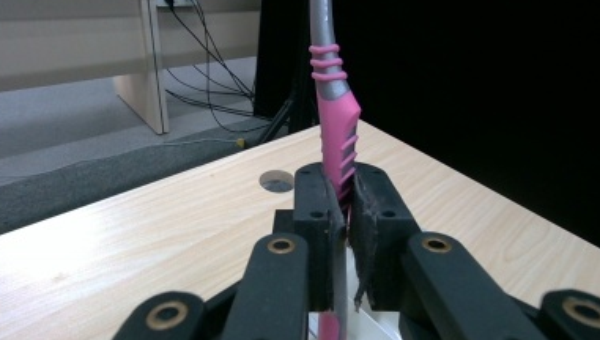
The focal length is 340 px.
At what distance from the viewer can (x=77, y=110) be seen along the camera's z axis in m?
1.676

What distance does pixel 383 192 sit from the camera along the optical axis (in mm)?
86

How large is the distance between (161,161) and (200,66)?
812 millimetres

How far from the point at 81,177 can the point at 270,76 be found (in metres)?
0.885

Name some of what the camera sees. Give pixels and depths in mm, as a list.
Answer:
- toothbrush [336, 136]: 89 mm

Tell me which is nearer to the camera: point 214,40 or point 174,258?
point 174,258

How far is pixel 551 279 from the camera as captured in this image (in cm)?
37.3

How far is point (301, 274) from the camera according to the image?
0.062 metres

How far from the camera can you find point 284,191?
452mm

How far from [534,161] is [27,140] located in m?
1.805

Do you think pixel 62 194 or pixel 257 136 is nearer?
pixel 62 194

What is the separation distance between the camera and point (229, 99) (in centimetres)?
194.8

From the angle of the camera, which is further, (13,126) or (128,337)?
(13,126)

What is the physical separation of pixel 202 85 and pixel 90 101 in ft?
1.892

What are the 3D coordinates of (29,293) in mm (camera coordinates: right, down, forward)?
(-226, 103, 291)

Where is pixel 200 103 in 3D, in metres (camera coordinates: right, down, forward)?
(-0.535, -0.362, 1.860)

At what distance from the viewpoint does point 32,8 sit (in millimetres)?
1079

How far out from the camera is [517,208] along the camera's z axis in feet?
1.529
